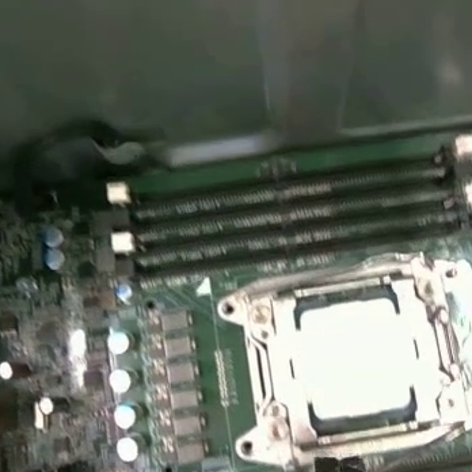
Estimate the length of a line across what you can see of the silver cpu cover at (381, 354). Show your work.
Physical span ≈ 8.3 cm
Edge pixels: (252, 379), (454, 341)
Apparent span = sqrt((454 - 252)^2 + (379 - 341)^2) = 206 px
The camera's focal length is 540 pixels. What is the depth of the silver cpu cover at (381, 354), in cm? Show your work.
Distance = focal length * physical span / apparent span = 540 * 8.3 / 206 = 21.8 cm
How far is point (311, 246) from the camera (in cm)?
22.5
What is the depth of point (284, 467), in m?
0.211
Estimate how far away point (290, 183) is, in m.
0.230
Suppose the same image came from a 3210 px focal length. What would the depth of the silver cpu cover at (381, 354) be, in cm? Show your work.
Distance = focal length * physical span / apparent span = 3210 * 8.3 / 206 = 129.3 cm
